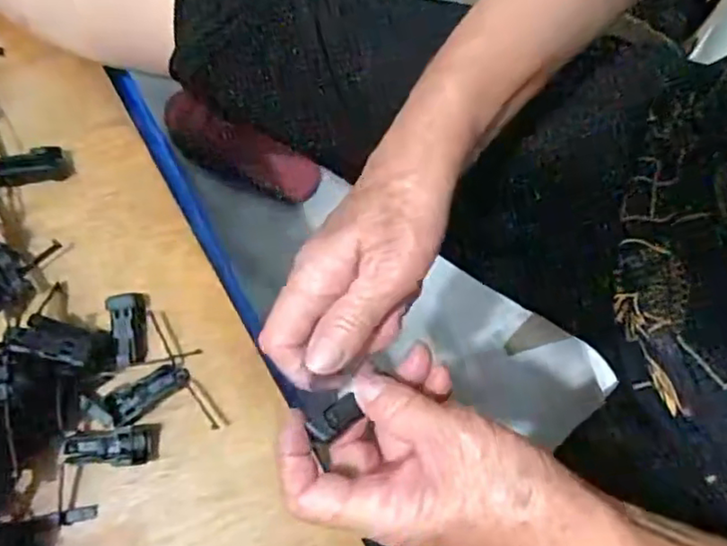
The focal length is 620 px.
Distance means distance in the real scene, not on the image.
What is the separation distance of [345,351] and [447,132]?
10.9cm

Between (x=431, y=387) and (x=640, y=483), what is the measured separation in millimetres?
124

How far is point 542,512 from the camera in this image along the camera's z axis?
0.770 ft

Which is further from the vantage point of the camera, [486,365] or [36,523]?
[486,365]

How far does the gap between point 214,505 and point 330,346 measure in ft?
0.487

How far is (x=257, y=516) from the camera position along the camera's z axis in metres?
0.356

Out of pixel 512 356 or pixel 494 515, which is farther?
pixel 512 356

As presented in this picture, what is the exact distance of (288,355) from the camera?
0.290 metres

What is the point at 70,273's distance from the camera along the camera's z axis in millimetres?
406

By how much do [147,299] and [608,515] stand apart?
296 mm

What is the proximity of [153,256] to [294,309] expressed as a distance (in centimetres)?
17.1

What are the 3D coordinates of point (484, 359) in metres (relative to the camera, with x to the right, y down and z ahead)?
(0.140, 0.101, 0.719)

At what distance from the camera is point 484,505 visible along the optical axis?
23.9 cm

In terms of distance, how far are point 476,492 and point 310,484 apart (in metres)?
0.070

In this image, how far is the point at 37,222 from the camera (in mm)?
418

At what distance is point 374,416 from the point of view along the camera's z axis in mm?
276

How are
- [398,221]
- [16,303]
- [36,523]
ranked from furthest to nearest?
[16,303]
[36,523]
[398,221]

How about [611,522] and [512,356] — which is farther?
[512,356]

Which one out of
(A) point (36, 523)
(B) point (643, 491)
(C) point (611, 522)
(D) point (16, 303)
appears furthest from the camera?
(D) point (16, 303)

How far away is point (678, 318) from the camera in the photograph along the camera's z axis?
12.00 inches

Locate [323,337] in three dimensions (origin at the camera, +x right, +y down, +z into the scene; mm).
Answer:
(-18, 29, 280)

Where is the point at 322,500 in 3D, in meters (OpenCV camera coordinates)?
(-0.017, 0.095, 0.258)

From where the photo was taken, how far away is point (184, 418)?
0.375m
